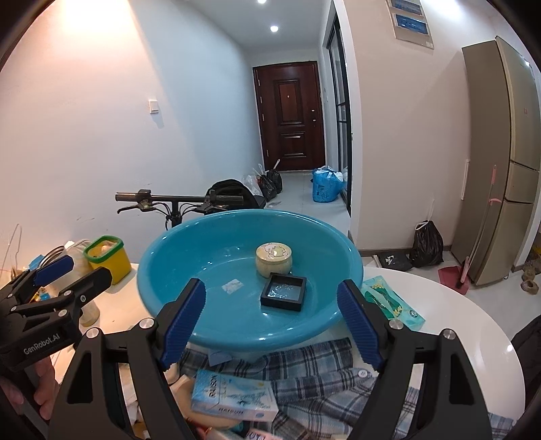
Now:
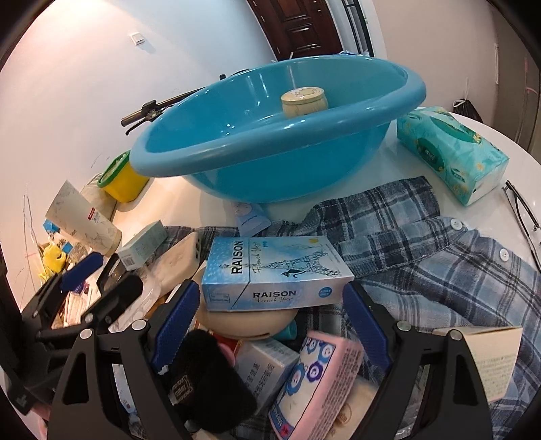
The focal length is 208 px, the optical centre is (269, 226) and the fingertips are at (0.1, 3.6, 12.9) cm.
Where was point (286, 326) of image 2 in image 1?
[238, 424]
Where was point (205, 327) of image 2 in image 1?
[189, 417]
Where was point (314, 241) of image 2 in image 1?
[261, 385]
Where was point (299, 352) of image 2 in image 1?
[244, 437]
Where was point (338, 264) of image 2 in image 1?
[271, 402]
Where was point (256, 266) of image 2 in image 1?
[223, 395]
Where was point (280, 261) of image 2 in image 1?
[237, 394]
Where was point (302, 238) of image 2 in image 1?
[253, 381]
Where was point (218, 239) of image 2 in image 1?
[201, 370]
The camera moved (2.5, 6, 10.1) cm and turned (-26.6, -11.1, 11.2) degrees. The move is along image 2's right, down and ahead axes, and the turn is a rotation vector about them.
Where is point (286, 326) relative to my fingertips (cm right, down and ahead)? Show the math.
Same point in image 1: (238, 424)
Lens distortion: too large to triangulate
Depth by eye ~ 11.8 cm
Right of the camera ~ 1.1 cm
Down from the camera ~ 6.2 cm
From the fingertips = (right, down, depth) - fingertips = (1.1, 6.2, 11.8) - (0.1, 3.6, 12.9) = (1.0, 2.6, -1.1) cm
Between the fingers? no
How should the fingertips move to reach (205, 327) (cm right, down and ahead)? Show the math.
Same point in image 1: (189, 417)
Lens distortion: too large to triangulate
Depth by eye ~ 11.5 cm
Right of the camera ~ -4.0 cm
Down from the camera ~ 6.3 cm
From the fingertips = (right, down, depth) - fingertips = (-4.0, 6.3, 11.5) - (0.1, 3.6, 12.9) = (-4.1, 2.7, -1.4) cm
Between the fingers? no
